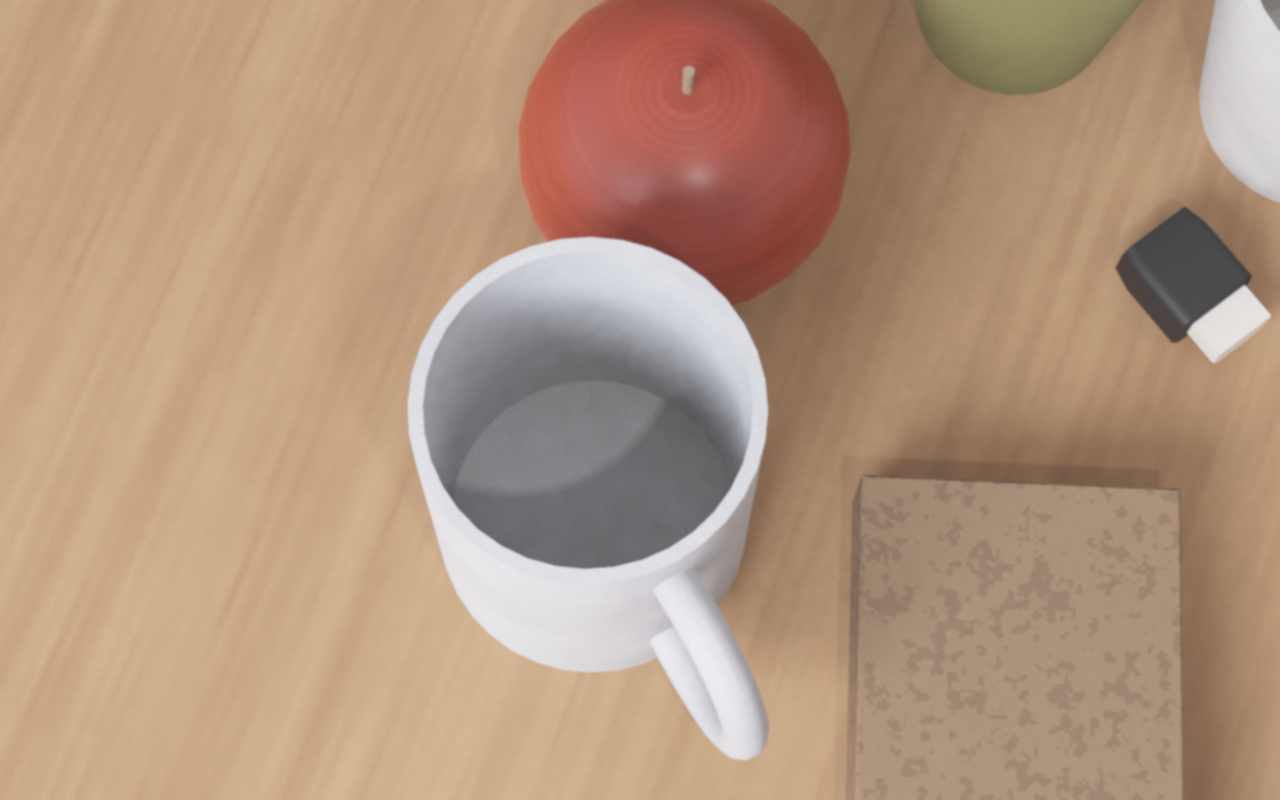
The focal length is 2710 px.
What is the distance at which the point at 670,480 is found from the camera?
2.116ft

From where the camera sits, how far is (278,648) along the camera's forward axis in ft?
2.091

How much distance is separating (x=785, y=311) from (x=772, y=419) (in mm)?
28

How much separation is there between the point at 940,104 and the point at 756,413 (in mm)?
156

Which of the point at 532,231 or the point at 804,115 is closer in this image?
the point at 804,115

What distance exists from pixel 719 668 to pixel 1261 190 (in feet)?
0.684

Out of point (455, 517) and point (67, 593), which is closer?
point (455, 517)

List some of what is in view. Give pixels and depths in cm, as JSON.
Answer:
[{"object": "mug", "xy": [598, 466], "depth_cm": 64.6}]

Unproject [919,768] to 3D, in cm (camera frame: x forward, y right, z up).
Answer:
(60.2, 6.2, -8.2)

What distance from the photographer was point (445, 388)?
22.95 inches

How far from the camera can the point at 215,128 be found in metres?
0.673

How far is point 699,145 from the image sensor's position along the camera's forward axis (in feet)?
1.961

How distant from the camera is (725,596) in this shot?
2.100 feet

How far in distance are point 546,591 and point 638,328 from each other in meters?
0.078

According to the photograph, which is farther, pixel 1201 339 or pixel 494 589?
pixel 1201 339

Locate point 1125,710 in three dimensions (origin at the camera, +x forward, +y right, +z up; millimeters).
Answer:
(606, 109, -69)

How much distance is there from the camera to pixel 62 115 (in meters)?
0.674

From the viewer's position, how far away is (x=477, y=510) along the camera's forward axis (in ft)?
2.108
